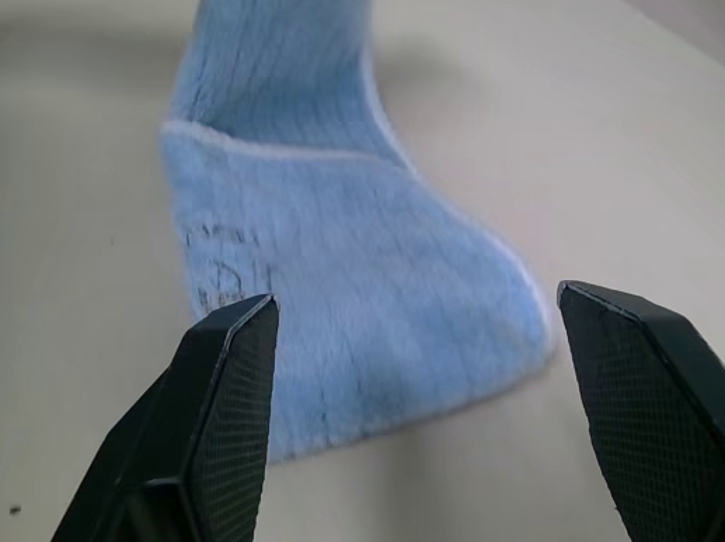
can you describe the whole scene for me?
a soft blue cloth lies on a plain, pale surface, with part of it folded or raised toward the top of the view. two black gripper fingers with textured inner faces reach in from the lower left and the right. the picture is a bit blurry.
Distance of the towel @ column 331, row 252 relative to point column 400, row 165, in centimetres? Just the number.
7.1
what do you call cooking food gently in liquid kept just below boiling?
simmering
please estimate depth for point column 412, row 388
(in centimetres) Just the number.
17.8
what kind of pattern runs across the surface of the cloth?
it has thin, darker parallel lines running along it, like ribbing.
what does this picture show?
a black two-fingered gripper is positioned over a light blue cloth on a pale surface.
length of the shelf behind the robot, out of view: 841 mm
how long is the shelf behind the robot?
the shelf behind the robot is 841 mm long.
